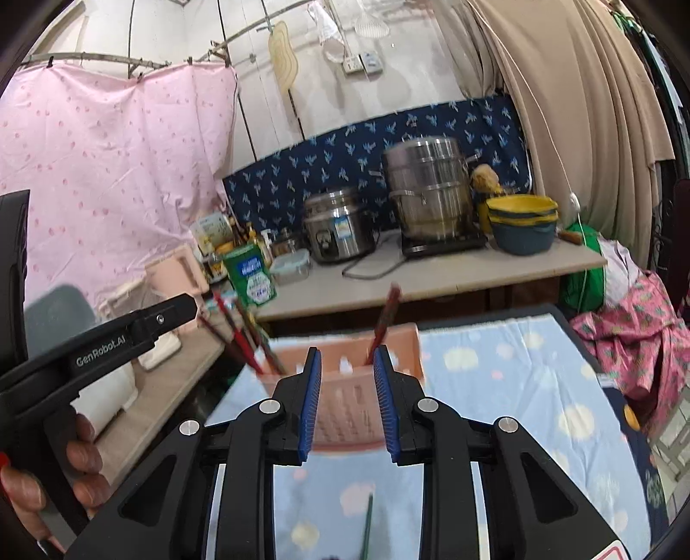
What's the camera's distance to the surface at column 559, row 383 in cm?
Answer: Estimated at 29.1 cm.
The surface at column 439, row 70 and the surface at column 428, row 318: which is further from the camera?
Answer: I think the surface at column 439, row 70.
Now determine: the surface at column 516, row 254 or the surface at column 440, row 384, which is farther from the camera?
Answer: Farther: the surface at column 516, row 254
